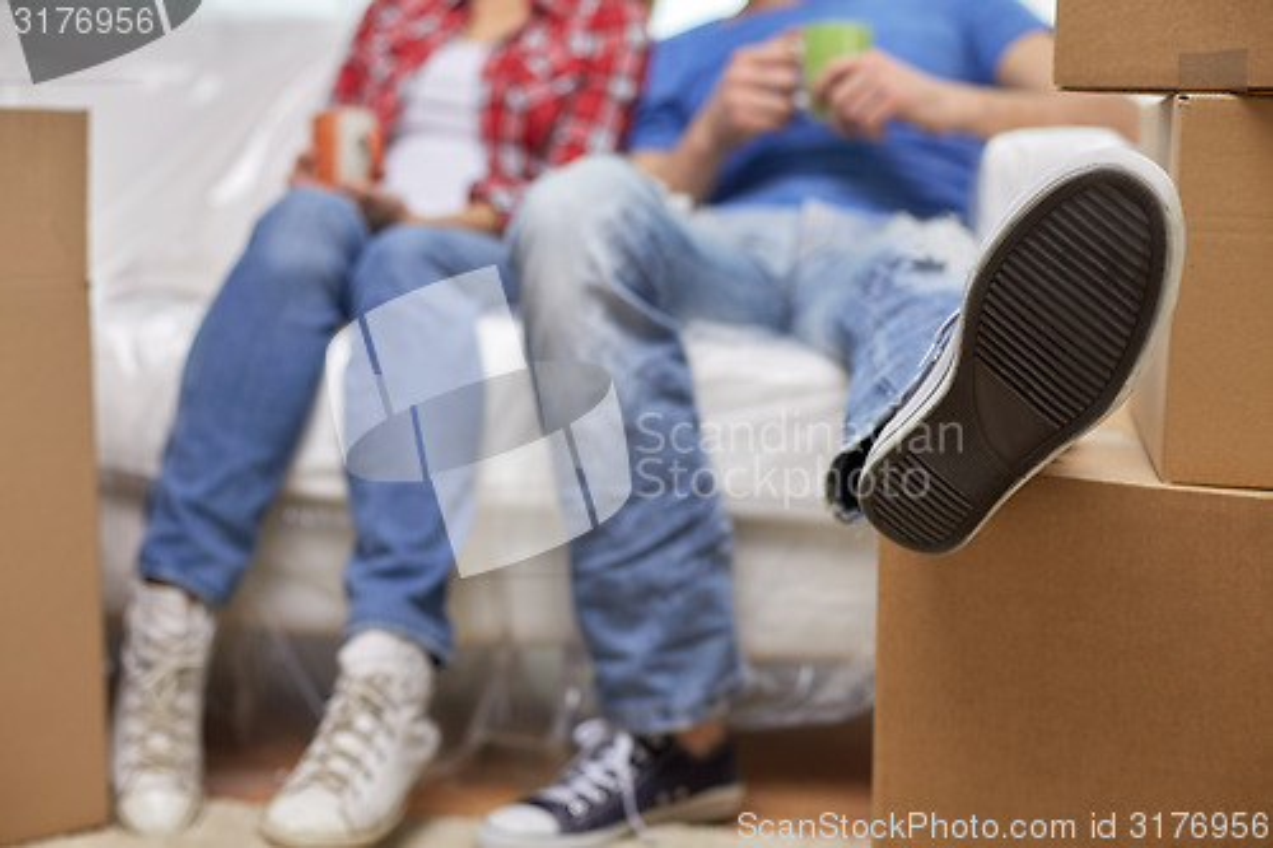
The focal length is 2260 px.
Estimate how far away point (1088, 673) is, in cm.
158.3
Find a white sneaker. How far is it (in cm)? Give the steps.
Location: (1032, 350)
Edge pixels: (894, 538), (1159, 171)
Size in the image = sqrt((1159 - 894)**2 + (538 - 171)**2) = 453 px
True size ~ 29.5 cm
Distance from the camera = focal length * true size / size in the image = 2260 * 29.5 / 453 = 147.2 cm
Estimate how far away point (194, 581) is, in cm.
196.7
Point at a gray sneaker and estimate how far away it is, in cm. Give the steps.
Location: (161, 711)
Edge pixels: (154, 833), (169, 586)
Size in the image = sqrt((169 - 154)**2 + (833 - 586)**2) = 247 px
True size ~ 21.5 cm
Distance from the camera = focal length * true size / size in the image = 2260 * 21.5 / 247 = 196.7 cm
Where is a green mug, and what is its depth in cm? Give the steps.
Location: (828, 49)
Edge pixels: (810, 113), (846, 21)
Size in the image = sqrt((846 - 810)**2 + (113 - 21)**2) = 99 px
True size ~ 8.8 cm
Distance from the camera = focal length * true size / size in the image = 2260 * 8.8 / 99 = 200.9 cm
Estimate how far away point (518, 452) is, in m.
1.999
